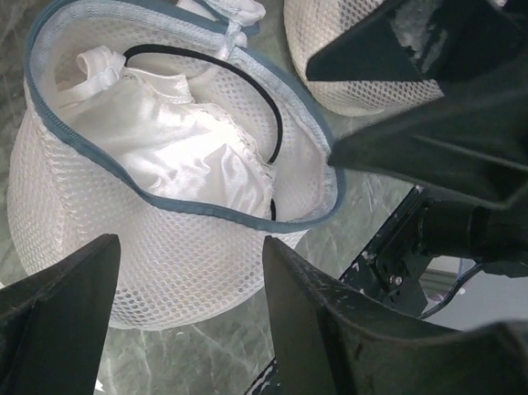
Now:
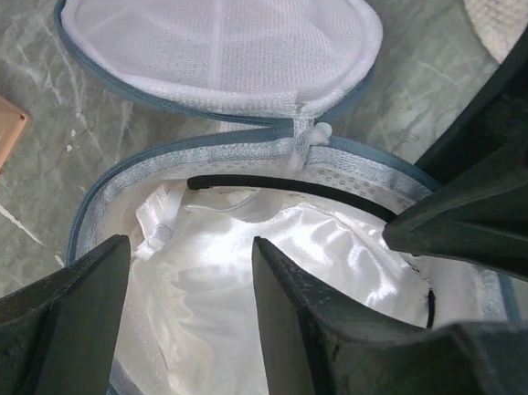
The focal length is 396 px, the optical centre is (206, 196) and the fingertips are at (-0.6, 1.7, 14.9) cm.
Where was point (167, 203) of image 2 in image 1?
[112, 60]
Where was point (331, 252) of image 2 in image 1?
[209, 159]
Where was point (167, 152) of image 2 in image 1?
[136, 5]
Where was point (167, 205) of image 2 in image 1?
[114, 61]
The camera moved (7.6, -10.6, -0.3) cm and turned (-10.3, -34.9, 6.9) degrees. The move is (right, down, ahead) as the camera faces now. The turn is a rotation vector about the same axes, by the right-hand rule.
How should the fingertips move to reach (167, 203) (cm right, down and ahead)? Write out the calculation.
Same point in image 1: (112, 60)
Lens distortion: small
With the camera's turn undone = (112, 60) rotated by (10.3, 34.9, -6.9) degrees = (342, -36)
Parallax in y = -36 - 203 = -239 px
Pixels from centre = -36 - 196 = -232 px
Depth = (focal length × move down - pixels from centre × move ahead) / parallax = (396 × (-10.6) - (-232) × (-0.3)) / (-239) = (-4197.6 - 69.6) / (-239) = -4267.2 / (-239) = 17.9 cm
Right of the camera = (x - centre x) × depth / focal length = (167 - 206) × 17.9 / 396 = -1.8 cm
Down from the camera = (y - centre y) × depth / focal length = (203 - 196) × 17.9 / 396 = 0.3 cm
From the fingertips = (right, down, depth) - fingertips = (-1.8, 0.3, 17.9) - (-0.6, 1.7, 14.9) = (-1.2, -1.4, 3.0) cm
Would closing now pinch that exact spot? no
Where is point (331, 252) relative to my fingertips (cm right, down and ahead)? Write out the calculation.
Same point in image 1: (209, 159)
Lens distortion: small
With the camera's turn undone = (209, 159) rotated by (10.3, 34.9, -6.9) degrees = (481, 48)
Parallax in y = 48 - 252 = -204 px
Pixels from centre = 48 - 196 = -148 px
Depth = (focal length × move down - pixels from centre × move ahead) / parallax = (396 × (-10.6) - (-148) × (-0.3)) / (-204) = (-4197.6 - 44.4) / (-204) = -4242 / (-204) = 20.8 cm
Right of the camera = (x - centre x) × depth / focal length = (331 - 206) × 20.8 / 396 = 6.6 cm
Down from the camera = (y - centre y) × depth / focal length = (252 - 196) × 20.8 / 396 = 2.9 cm
From the fingertips = (right, down, depth) - fingertips = (6.6, 2.9, 20.8) - (-0.6, 1.7, 14.9) = (7.2, 1.2, 5.9) cm
Would closing now pinch that exact spot? no
